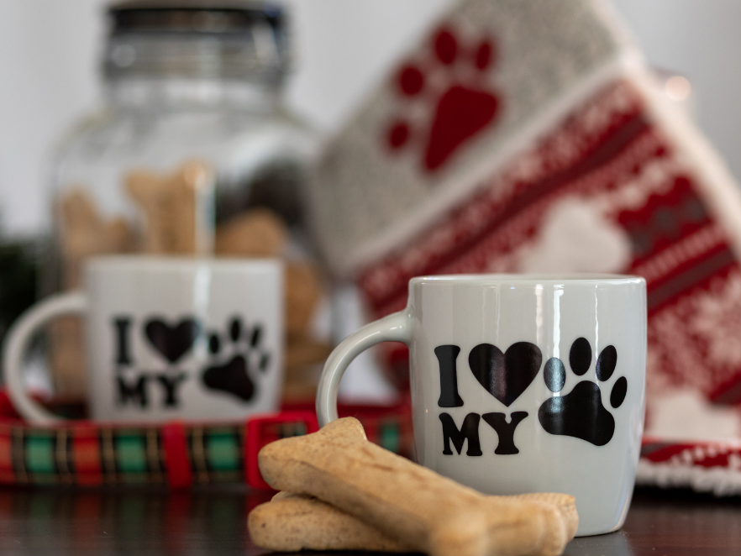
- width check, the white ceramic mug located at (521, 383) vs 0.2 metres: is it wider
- no
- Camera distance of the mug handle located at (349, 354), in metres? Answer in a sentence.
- The camera is separated from the mug handle located at (349, 354) by 0.508 metres.
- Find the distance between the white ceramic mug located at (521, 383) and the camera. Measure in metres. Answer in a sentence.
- The white ceramic mug located at (521, 383) appears at a camera distance of 0.478 metres.
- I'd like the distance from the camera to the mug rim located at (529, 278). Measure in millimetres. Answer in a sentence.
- The z-distance from the camera to the mug rim located at (529, 278) is 521 millimetres.
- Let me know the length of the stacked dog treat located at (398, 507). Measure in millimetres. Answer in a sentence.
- Taking its longest dimension, the stacked dog treat located at (398, 507) measures about 103 millimetres.
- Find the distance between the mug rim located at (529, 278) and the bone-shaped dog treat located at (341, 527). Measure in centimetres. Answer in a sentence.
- The 3D distance between the mug rim located at (529, 278) and the bone-shaped dog treat located at (341, 527) comes to 12.0 centimetres.
